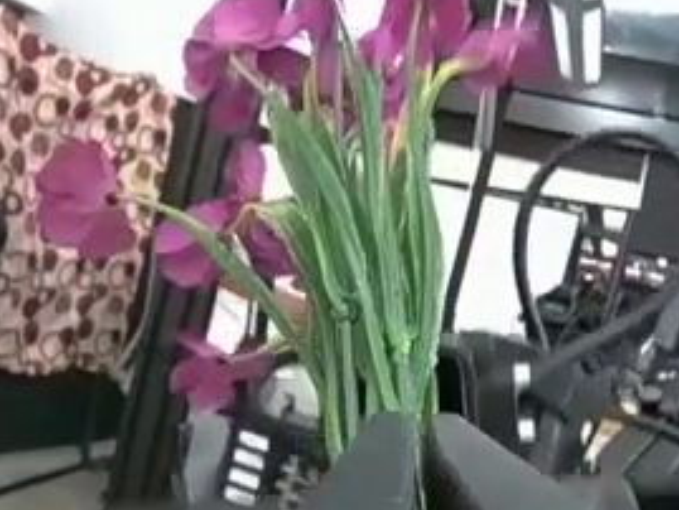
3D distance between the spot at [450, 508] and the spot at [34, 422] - 3.92 m
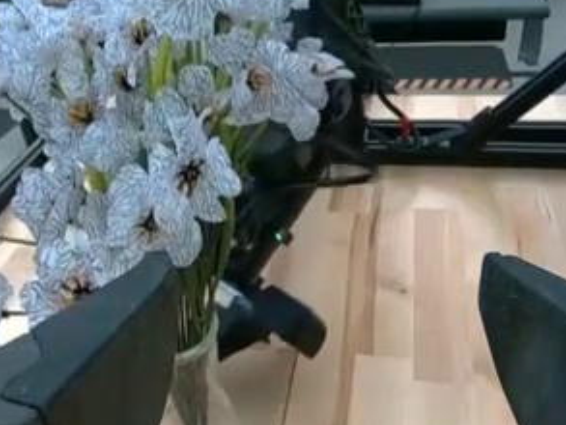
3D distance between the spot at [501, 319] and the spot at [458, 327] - 0.42 m
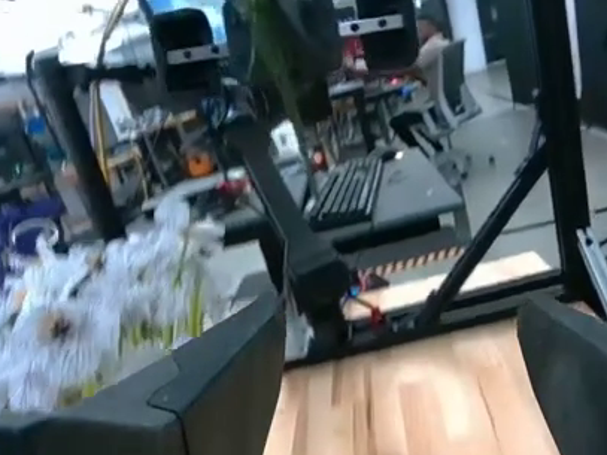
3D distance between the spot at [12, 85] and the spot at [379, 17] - 5.37 m
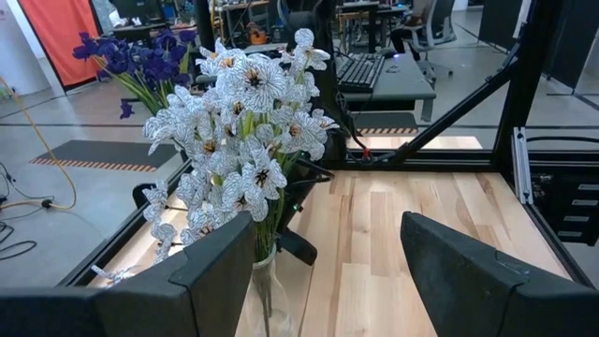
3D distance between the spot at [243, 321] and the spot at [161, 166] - 2.40 m
